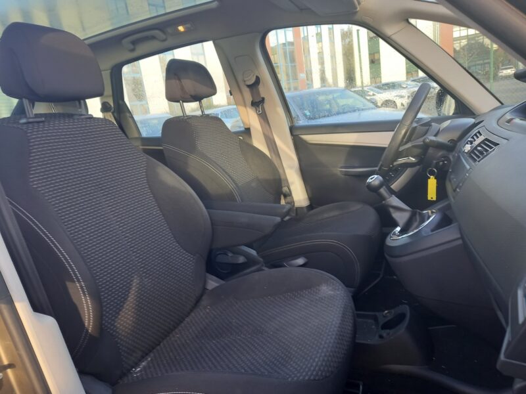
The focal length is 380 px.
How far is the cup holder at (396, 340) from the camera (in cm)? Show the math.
Endpoints: (355, 338), (429, 338)
Real span ≈ 23.8 cm
Span in pixels = 429 − 355 = 74 px
Distance from the camera = focal length × real span / span in pixels = 380 × 23.8 / 74 = 122.2 cm
